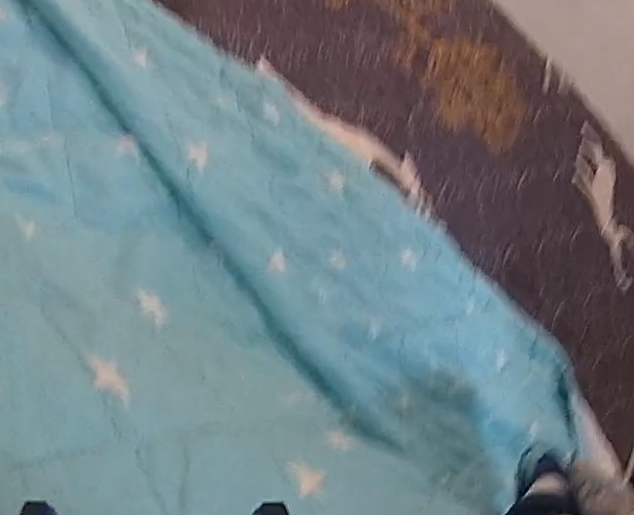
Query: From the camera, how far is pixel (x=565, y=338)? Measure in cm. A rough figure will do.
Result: 90 cm
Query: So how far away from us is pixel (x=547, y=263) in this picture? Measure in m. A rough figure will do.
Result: 0.90 m
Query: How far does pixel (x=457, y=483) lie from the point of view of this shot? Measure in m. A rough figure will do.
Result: 0.58 m
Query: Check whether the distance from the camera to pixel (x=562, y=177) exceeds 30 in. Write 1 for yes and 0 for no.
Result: 1
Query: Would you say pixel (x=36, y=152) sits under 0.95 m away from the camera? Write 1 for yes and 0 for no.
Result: 1
